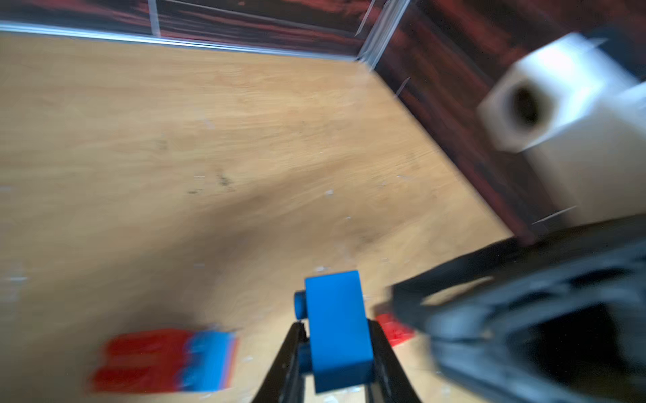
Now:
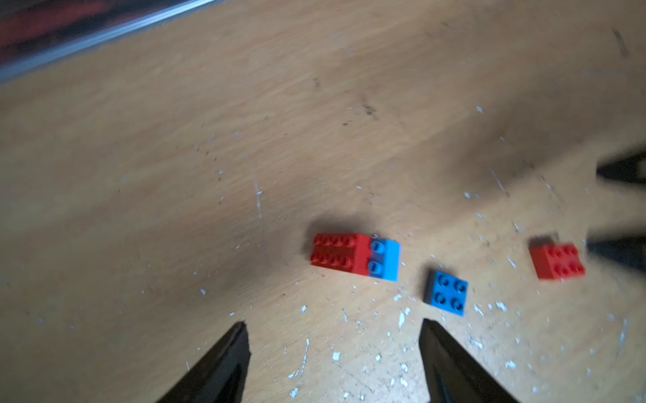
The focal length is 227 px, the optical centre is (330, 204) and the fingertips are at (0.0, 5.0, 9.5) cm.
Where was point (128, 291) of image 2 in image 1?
out of view
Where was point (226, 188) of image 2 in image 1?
out of view
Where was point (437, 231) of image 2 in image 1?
[290, 310]
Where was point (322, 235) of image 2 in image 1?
[124, 337]
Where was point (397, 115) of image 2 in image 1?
[255, 189]
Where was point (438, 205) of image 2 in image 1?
[292, 280]
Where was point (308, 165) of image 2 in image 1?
[128, 237]
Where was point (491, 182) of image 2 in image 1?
[341, 255]
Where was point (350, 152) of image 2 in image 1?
[194, 224]
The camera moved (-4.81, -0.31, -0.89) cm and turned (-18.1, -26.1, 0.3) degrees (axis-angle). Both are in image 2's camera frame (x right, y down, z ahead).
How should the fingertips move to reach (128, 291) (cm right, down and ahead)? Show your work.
Same point in image 1: out of view, so can't triangulate
Estimated depth ≈ 23.9 cm
Right of the camera ≈ -21.4 cm
Down from the camera ≈ 8.6 cm
Offset = (right, down, depth) - fingertips = (-21.4, 8.6, 23.9) - (0.0, 5.0, 9.5) = (-21.4, 3.6, 14.4) cm
Is that point where the fingertips would close? no
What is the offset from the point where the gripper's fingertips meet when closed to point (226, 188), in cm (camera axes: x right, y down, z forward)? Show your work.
Same point in image 1: out of view, so can't triangulate
Estimated depth ≈ 26.4 cm
Right of the camera ≈ -12.2 cm
Down from the camera ≈ -1.7 cm
Offset = (right, down, depth) - fingertips = (-12.2, -1.7, 26.4) - (0.0, 5.0, 9.5) = (-12.2, -6.7, 16.9) cm
Is that point where the fingertips would close? no
